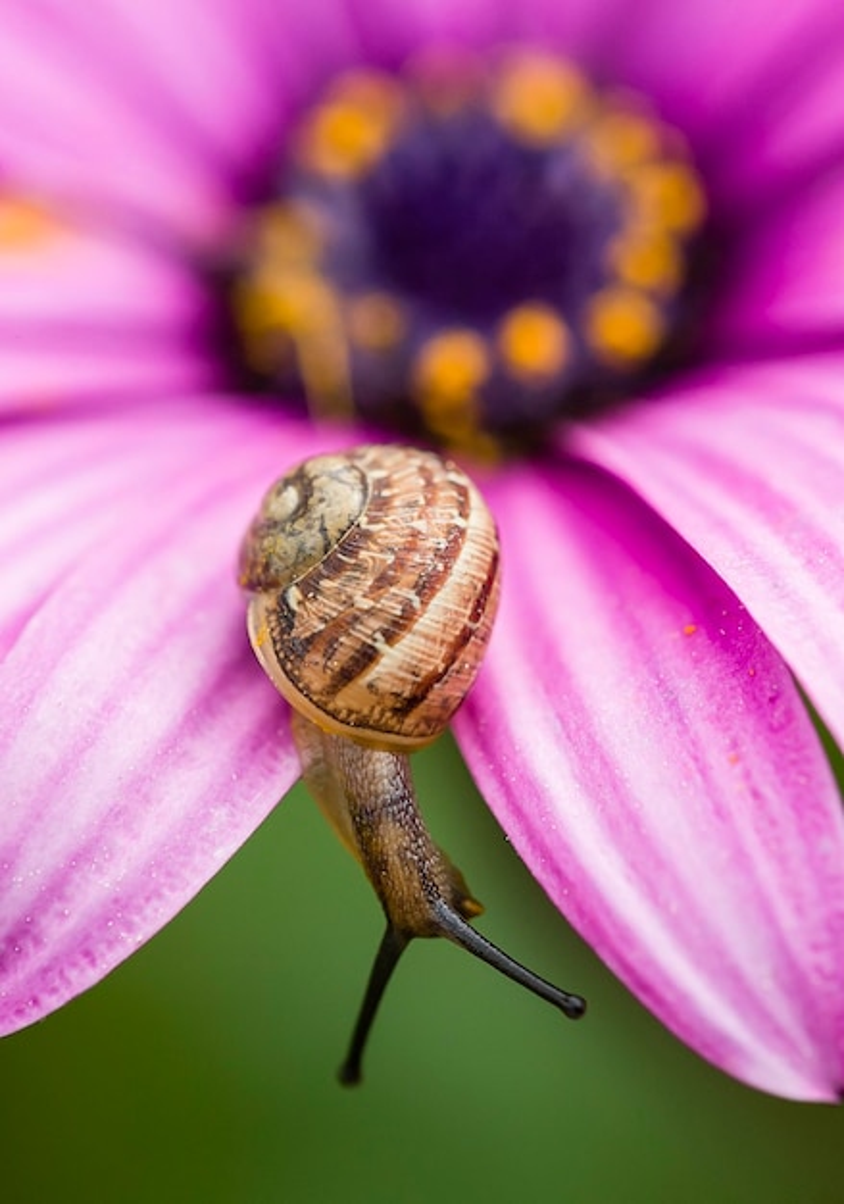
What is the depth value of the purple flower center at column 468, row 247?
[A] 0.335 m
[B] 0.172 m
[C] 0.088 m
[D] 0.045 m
C
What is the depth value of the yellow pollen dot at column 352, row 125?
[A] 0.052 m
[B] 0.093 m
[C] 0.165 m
B
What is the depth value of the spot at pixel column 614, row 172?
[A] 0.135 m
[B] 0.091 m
B
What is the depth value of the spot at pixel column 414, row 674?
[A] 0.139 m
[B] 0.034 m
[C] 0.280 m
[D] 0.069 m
D
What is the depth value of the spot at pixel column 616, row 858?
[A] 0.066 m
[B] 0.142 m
A
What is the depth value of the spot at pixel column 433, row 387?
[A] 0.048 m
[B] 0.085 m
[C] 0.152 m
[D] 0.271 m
B
